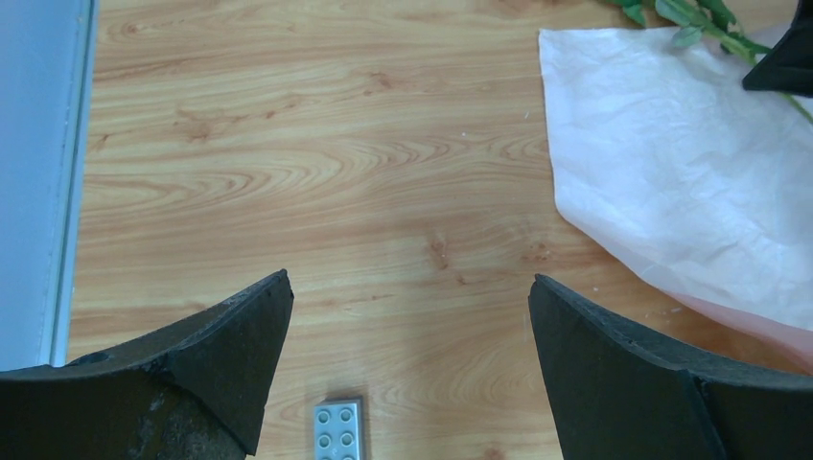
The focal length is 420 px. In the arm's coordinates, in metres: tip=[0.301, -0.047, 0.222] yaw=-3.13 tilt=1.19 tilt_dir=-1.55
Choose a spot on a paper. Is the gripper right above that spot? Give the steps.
Paper: pixel (682, 150)
Spot straight below the gripper: (414, 328)
Offset right in the picture ~ 0.252 m
Offset up in the picture ~ 0.164 m
Picture right, in the arm's axes = (cos(yaw), sin(yaw)) = (cos(-3.13), sin(-3.13)) = (-1.000, -0.012)
Picture up, in the arm's axes = (-sin(yaw), cos(yaw)) = (0.012, -1.000)
Move = offset right * picture right + offset up * picture up = 0.252 * (-1.000, -0.012) + 0.164 * (0.012, -1.000) = (-0.250, -0.167) m
Target = tip + move = (0.301, -0.047) + (-0.250, -0.167) = (0.051, -0.214) m
Length of the move = sqrt((-0.250)**2 + (-0.167)**2) = 0.301 m
Lined up (within 0.02 m)? 0.301 >= 0.02, so no
